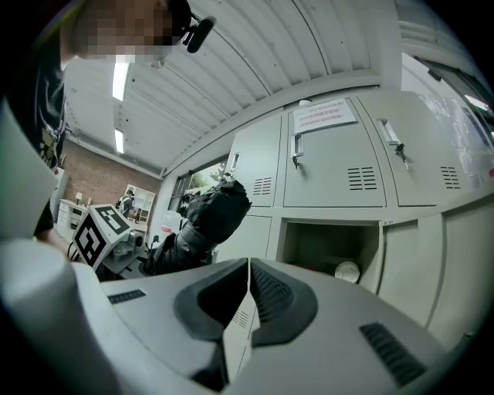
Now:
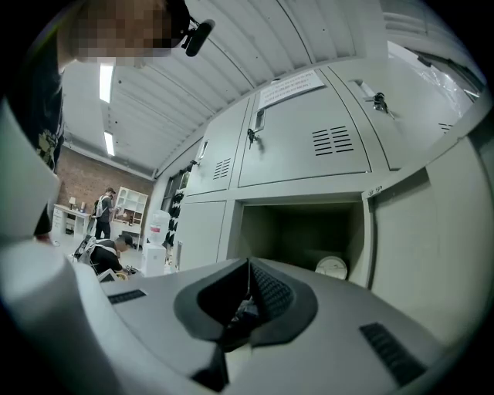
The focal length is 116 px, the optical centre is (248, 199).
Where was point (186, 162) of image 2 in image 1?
[196, 163]
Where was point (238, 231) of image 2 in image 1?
[283, 243]
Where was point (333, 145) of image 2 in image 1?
[362, 183]
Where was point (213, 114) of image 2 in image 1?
[227, 118]
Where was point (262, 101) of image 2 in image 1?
[297, 124]
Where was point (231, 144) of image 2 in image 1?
[269, 163]
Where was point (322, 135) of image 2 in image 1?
[355, 172]
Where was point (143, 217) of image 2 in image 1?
[149, 215]
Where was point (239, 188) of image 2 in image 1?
[284, 207]
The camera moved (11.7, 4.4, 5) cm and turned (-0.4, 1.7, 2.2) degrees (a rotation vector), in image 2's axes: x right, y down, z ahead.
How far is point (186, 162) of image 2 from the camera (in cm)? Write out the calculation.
In image 1: (196, 163)
Lens distortion: too large to triangulate
Depth by eye ~ 259.4 cm
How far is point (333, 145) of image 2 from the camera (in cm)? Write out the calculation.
In image 1: (362, 183)
Lens distortion: too large to triangulate
Depth by eye ~ 16.8 cm
